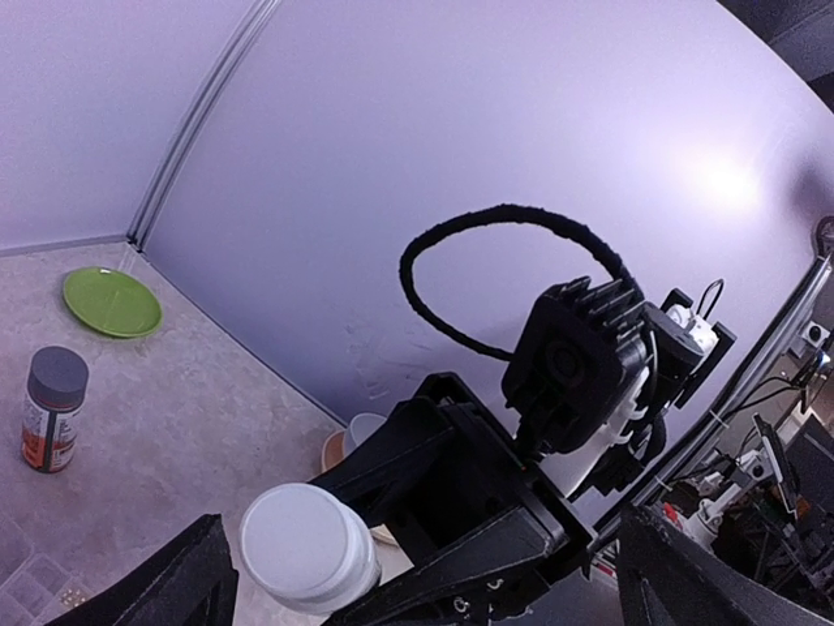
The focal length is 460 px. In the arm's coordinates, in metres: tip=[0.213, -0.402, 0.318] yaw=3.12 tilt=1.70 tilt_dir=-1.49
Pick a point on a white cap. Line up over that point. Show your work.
White cap: at (305, 547)
Going straight down, the gripper lands at: (362, 601)
Error right in the picture ≈ -0.022 m
Error up in the picture ≈ -0.001 m
Picture right, in the arm's axes = (cos(yaw), sin(yaw)) = (cos(3.12), sin(3.12)) = (-1.000, 0.022)
Picture up, in the arm's axes = (-sin(yaw), cos(yaw)) = (-0.022, -1.000)
Move = error right × picture right + error up × picture up = -0.022 × (-1.000, 0.022) + (-0.001) × (-0.022, -1.000) = (0.022, 0.001) m
Target = tip + move = (0.213, -0.402) + (0.022, 0.001) = (0.235, -0.401) m
Distance to move = √(0.022² + 0.001²) = 0.022 m
Lined up to begin with (within 0.02 m)? 0.022 ≥ 0.02, so no
